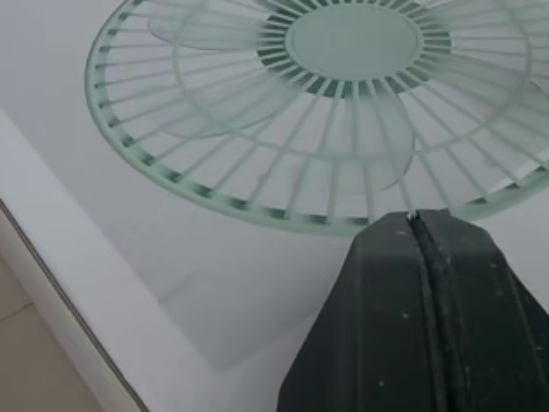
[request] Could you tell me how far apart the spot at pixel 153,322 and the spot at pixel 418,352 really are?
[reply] They're about 0.050 m apart.
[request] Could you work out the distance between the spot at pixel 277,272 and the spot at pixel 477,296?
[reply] approx 0.044 m
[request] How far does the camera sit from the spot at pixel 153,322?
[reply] The spot at pixel 153,322 sits about 0.102 m away.
